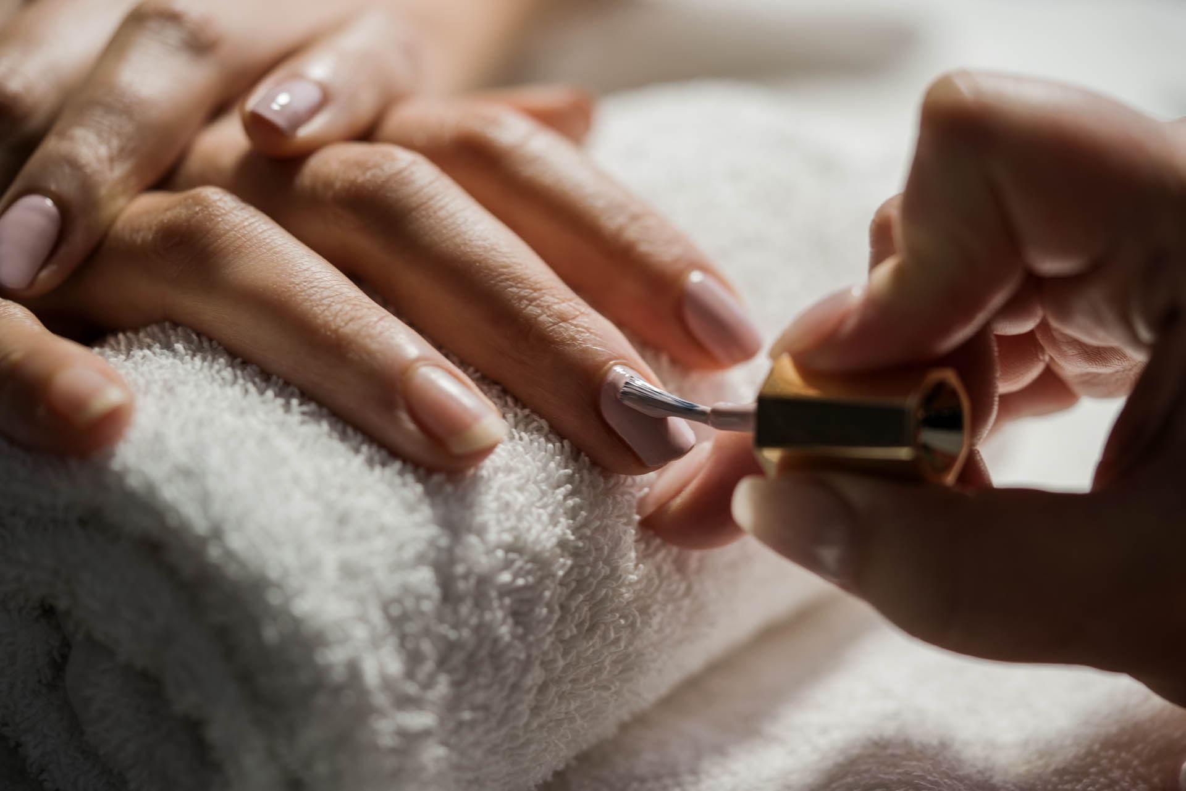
Now find how far the nail polish brush at pixel (839,421) is from the point at (1185,373). In centimeters, please. Tell me briefly. -> approx 5.0 cm
Is the nail polish brush at pixel (839,421) nearer the camera than the point at (493,361), or is it the reverse? Tell me briefly. -> The nail polish brush at pixel (839,421), it seems.
Depth to the point at (308,466), please. In centimeters, please. Tell me briefly. -> Looks like 19.4 cm.
What distance separates the point at (1185,373) from the camera in centimeters? Tell me briefly. -> Maybe 18.9 cm.
Please report the distance between the lens and the point at (530,370). In centimeters, please. Tell me briefly. -> Roughly 22.4 cm from the viewpoint.
